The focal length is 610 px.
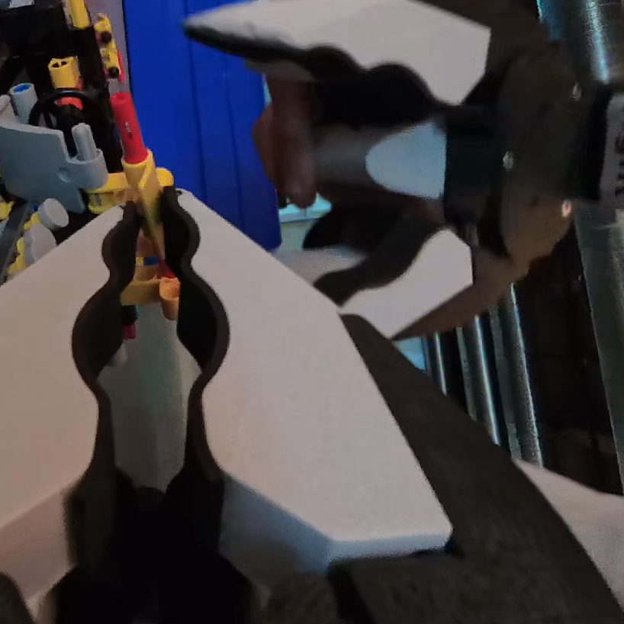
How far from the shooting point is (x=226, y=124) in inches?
17.50

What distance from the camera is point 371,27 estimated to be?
0.548 feet

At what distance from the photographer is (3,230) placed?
0.138 metres

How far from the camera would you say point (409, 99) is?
0.194 metres

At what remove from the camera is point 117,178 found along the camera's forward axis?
5.72 inches

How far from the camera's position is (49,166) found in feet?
0.461

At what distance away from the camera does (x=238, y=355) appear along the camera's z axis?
89 millimetres

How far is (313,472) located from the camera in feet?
0.249
